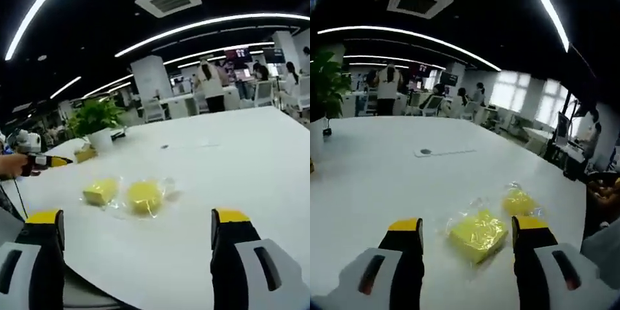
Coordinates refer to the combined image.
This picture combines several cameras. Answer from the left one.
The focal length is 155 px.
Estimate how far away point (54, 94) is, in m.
4.924
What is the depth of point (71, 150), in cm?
129.7
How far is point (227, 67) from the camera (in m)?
2.564
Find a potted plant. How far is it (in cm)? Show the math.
Location: (95, 121)
Edge pixels: (87, 137), (112, 101)
Span in the image = √((112 - 87)² + (137 - 101)²) = 44 px
True span ≈ 27.5 cm
Depth = focal length · true span / span in the image = 155 · 27.5 / 44 = 96.9 cm
